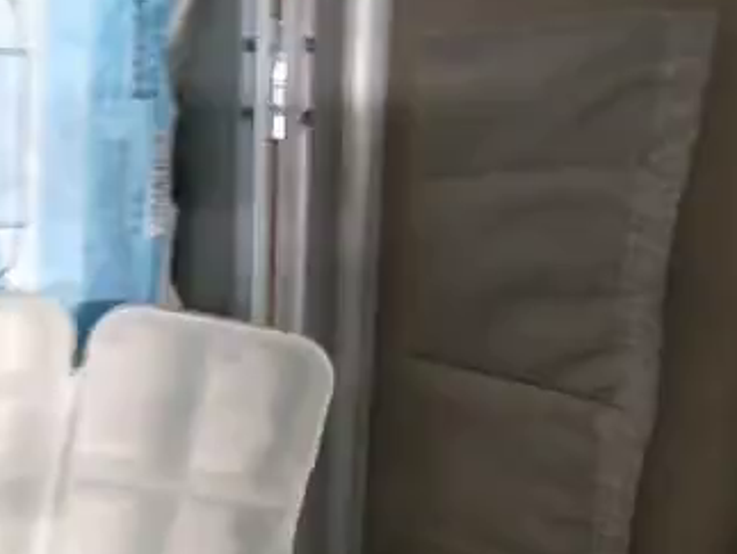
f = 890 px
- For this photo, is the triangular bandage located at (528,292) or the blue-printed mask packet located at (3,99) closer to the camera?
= blue-printed mask packet
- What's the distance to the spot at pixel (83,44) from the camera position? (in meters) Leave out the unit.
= 0.242
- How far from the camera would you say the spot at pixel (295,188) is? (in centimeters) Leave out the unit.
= 28.1
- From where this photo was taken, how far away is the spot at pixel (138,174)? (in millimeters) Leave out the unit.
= 262
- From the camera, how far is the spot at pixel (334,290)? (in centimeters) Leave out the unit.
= 29.4
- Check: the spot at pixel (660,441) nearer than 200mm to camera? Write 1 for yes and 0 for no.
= 0
